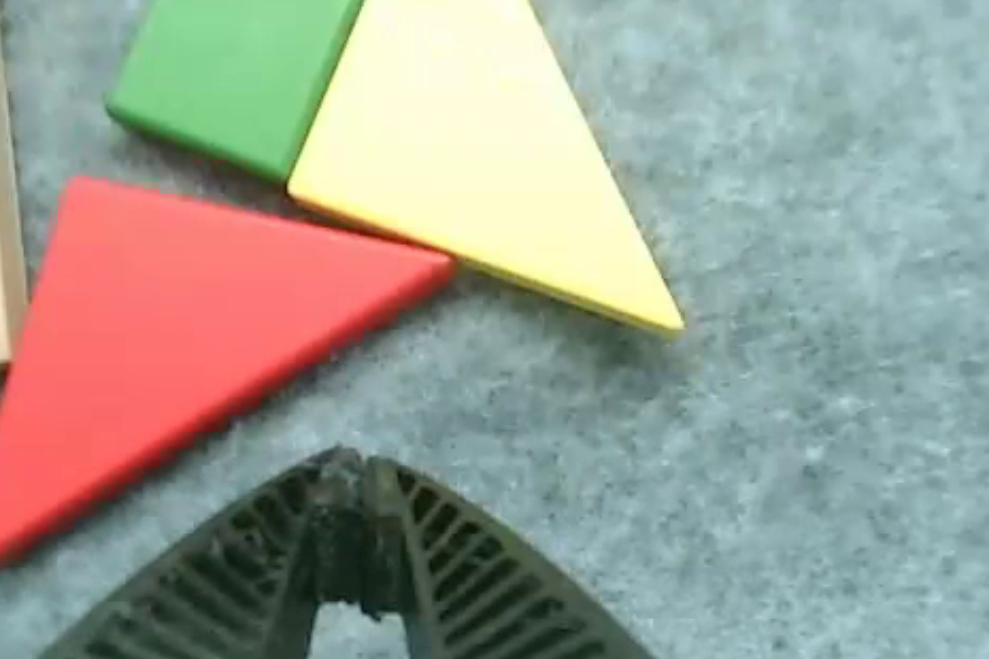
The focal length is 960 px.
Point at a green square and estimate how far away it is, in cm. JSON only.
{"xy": [224, 73], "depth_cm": 16.1}
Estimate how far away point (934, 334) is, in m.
0.15
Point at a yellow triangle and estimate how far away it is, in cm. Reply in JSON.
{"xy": [451, 145], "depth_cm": 15.7}
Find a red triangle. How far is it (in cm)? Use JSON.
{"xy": [177, 307], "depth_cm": 15.8}
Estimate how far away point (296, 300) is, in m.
0.16
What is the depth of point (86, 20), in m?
0.17
